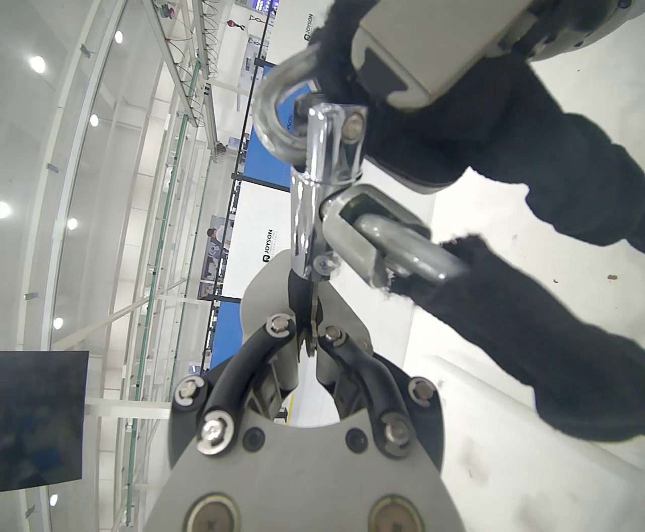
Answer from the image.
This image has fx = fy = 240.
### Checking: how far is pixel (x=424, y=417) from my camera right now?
6.7cm

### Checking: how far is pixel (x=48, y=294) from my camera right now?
304.5cm

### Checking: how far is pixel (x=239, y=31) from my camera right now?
433.7cm

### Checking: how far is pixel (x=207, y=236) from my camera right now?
522.7cm

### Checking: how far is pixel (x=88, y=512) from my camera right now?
374.0cm

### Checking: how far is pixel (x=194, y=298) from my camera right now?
521.1cm

